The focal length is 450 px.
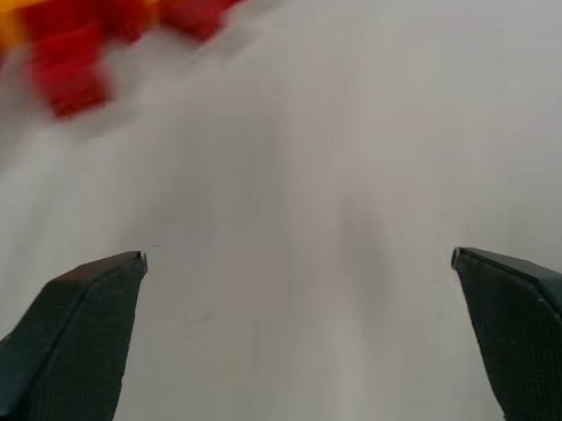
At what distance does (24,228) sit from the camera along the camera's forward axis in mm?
176

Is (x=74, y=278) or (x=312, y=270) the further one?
(x=312, y=270)

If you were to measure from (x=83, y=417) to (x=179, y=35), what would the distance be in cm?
22.9

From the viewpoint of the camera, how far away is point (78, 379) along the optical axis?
0.066m

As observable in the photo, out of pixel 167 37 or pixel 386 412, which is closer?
pixel 386 412

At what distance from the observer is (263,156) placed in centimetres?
20.8

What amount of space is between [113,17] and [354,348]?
0.205m

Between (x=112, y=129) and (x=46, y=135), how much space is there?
29 millimetres

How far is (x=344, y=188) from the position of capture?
20.2 centimetres

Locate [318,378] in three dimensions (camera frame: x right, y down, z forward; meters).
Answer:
(0.013, 0.059, 0.156)

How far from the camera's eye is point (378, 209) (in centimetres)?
19.8

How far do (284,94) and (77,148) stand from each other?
0.341 feet

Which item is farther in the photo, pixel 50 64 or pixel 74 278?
pixel 50 64

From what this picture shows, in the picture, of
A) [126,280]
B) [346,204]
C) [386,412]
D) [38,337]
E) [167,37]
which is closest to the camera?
[38,337]

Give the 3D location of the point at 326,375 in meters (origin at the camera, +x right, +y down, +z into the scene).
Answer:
(0.016, 0.059, 0.157)

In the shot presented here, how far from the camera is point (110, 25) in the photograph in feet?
0.795

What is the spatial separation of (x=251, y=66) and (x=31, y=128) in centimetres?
11.3

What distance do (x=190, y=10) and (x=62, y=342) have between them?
8.92 inches

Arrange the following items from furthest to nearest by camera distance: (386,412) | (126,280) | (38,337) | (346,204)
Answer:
(346,204) → (386,412) → (126,280) → (38,337)

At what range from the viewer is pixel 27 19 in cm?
22.0

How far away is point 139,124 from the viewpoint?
0.214 meters

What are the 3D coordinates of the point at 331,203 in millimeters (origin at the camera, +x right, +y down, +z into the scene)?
(22, -3, 197)

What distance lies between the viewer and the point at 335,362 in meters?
0.160
